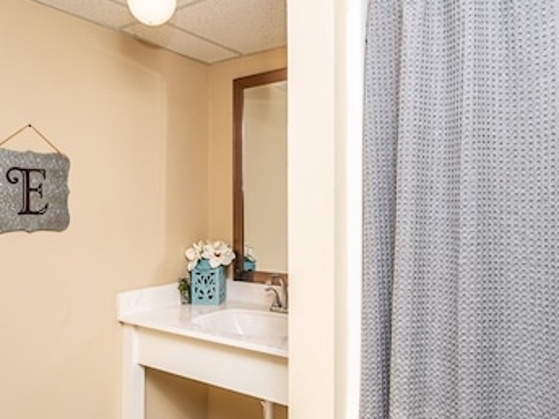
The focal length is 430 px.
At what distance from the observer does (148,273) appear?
225cm

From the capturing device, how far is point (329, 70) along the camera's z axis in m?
1.08

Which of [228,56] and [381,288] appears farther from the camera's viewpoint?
[228,56]

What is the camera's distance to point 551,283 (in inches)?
36.6

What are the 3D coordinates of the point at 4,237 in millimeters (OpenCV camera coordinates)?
(-1047, 101, 1745)

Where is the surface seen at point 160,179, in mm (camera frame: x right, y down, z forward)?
(-614, -165, 2300)

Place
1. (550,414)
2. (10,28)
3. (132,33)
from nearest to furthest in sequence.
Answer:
(550,414) < (10,28) < (132,33)

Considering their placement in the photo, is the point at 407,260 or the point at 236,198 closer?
the point at 407,260

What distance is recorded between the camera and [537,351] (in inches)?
37.2

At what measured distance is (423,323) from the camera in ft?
3.46

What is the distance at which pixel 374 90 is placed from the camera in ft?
3.74

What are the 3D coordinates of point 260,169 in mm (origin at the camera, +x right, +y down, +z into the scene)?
(-93, -226, 2374)

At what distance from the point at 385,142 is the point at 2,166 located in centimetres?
147

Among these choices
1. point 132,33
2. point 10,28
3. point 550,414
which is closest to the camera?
point 550,414

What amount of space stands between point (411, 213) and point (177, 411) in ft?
6.14

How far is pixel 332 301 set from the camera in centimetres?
109

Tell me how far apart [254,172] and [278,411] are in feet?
4.10

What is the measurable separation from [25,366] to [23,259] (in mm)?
418

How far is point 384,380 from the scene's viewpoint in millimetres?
1125

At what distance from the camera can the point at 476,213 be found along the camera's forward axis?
38.9 inches

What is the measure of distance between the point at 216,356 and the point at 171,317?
421 mm

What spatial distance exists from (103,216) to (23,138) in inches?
18.3
